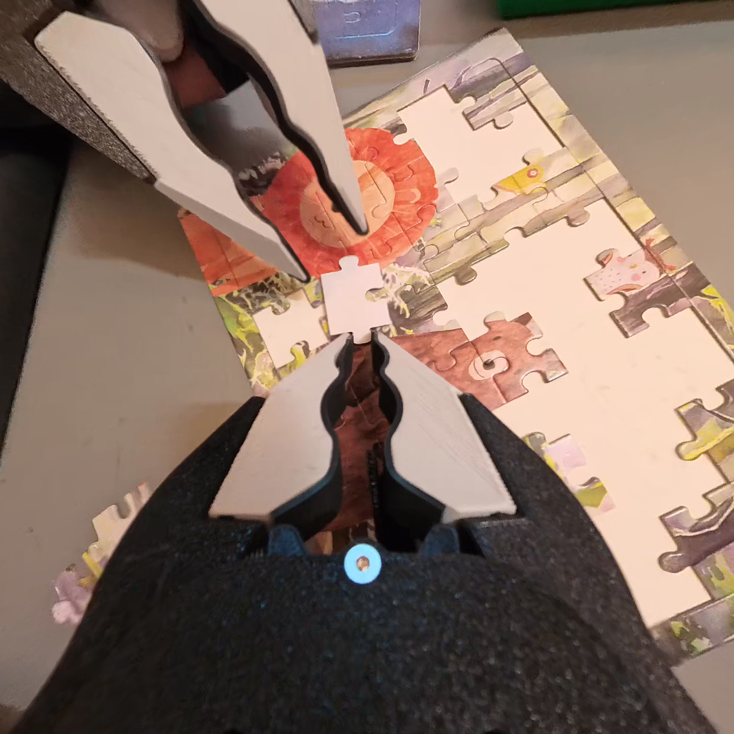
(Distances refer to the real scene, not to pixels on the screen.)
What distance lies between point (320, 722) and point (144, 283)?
0.212 m

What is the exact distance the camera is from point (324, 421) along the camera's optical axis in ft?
0.281

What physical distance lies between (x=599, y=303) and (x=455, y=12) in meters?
0.193

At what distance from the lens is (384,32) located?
0.182 m

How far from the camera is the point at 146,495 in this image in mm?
161

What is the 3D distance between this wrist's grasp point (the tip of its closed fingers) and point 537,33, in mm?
200

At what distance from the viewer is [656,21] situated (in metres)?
0.166

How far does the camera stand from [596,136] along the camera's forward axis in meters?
0.160

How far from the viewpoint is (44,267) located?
7.55 inches

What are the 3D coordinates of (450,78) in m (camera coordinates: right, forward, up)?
(0.048, 0.176, 0.164)

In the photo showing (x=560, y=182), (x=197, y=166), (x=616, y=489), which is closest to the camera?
(x=197, y=166)

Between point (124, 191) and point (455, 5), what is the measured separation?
0.756 ft

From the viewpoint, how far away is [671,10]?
16.6 centimetres

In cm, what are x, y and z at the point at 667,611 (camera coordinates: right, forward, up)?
(12.2, 12.5, -9.9)

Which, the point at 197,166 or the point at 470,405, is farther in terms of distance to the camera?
the point at 197,166

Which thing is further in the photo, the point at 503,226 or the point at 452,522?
the point at 503,226

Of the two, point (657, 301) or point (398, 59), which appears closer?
point (657, 301)

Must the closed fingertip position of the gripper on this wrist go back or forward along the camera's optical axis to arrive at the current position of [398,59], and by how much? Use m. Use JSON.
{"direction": "forward", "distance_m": 0.030}

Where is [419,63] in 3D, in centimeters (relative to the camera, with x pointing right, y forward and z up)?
(3.1, 18.1, 17.8)

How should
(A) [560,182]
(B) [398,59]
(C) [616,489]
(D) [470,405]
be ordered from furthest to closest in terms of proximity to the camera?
(B) [398,59] → (A) [560,182] → (C) [616,489] → (D) [470,405]

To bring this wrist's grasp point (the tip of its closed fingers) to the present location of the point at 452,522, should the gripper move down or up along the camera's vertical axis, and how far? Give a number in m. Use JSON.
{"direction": "down", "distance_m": 0.047}

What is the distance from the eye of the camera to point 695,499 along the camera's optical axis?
5.12 inches

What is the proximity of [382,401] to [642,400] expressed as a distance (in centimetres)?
12.1

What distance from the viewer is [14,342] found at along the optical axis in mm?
179

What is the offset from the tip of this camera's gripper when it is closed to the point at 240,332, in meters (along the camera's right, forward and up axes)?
(-0.068, 0.017, 0.004)

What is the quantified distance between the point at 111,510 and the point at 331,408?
151 millimetres

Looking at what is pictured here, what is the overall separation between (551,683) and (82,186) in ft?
0.997
